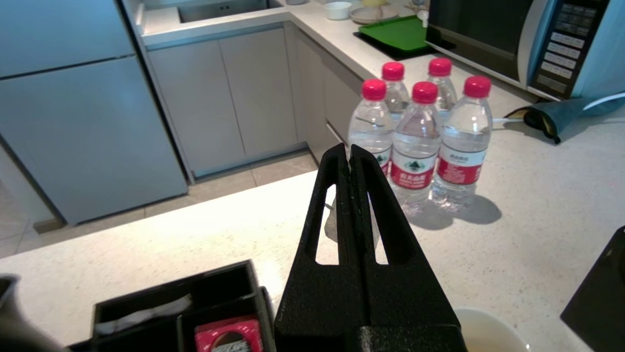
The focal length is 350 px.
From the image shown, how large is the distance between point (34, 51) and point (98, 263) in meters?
1.131

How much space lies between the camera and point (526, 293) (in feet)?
1.381

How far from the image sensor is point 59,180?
1539 mm

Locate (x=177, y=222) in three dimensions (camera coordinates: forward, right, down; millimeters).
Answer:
(564, -216, 74)

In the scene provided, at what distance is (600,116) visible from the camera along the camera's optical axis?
26.87 inches

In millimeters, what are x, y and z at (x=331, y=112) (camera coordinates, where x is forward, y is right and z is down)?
(1425, 77, -258)

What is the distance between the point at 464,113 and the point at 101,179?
1.644 meters

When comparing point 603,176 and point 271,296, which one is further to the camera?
point 603,176

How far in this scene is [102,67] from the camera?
1.338 m

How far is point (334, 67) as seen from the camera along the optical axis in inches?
48.67

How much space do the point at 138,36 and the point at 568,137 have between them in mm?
1439

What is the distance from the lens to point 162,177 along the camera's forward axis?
1.713 meters

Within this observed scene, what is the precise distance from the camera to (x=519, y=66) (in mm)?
720

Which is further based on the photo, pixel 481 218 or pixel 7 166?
pixel 7 166

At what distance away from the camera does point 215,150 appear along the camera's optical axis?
71.01 inches

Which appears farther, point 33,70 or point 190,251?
point 33,70

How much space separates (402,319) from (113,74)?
5.178ft

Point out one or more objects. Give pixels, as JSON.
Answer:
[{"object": "grey-green tea bag", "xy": [331, 226]}]
